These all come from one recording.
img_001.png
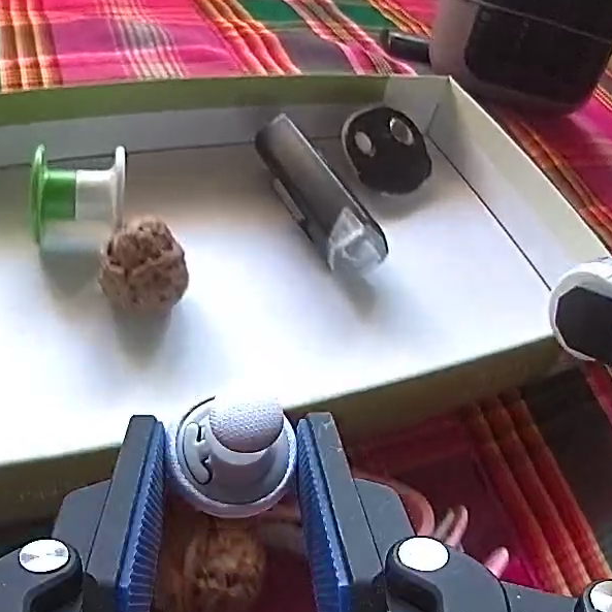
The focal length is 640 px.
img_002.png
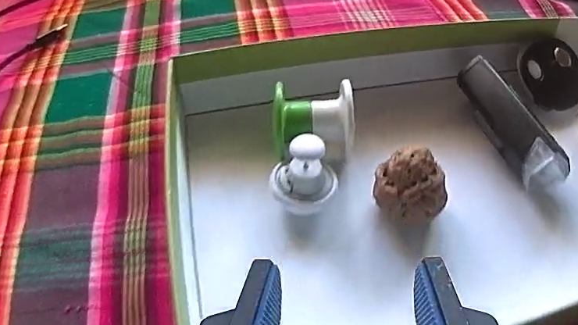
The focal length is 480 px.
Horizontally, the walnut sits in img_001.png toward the left.
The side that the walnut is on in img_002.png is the right.
